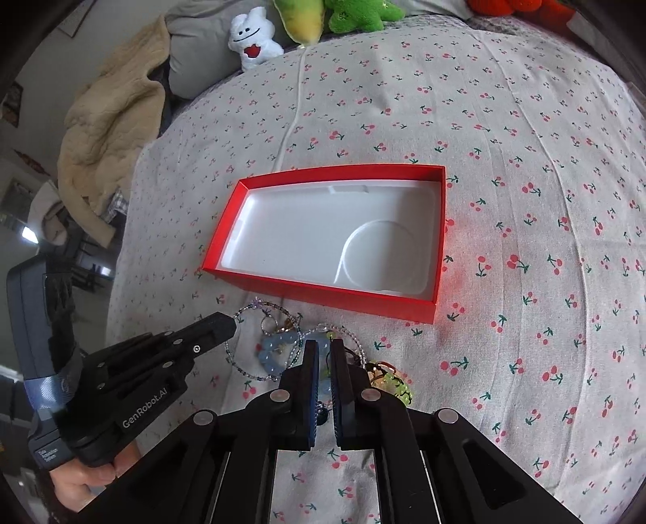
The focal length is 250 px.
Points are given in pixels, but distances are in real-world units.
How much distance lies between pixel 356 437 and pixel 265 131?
0.37 meters

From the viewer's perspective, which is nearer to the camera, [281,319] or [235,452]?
[235,452]

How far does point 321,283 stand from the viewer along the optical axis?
155mm

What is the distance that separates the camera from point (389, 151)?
0.20 m

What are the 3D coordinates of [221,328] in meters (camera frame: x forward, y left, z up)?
(0.168, 0.074, -0.032)

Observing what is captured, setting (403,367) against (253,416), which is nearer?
(253,416)

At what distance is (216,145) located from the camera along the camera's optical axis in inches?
13.77

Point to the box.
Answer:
[323, 296]

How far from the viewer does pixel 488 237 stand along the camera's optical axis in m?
0.16

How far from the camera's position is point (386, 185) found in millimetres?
159

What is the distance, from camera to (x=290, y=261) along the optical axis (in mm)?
180

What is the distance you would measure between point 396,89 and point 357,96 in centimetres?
5.2

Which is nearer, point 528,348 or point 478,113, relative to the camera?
point 528,348

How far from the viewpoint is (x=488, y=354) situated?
0.13m

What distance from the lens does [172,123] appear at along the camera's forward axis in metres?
0.43

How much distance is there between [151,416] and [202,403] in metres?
0.14

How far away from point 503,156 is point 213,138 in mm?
431

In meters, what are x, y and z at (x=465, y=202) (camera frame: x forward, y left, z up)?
(0.172, -0.115, 0.067)

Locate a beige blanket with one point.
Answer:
[108,120]
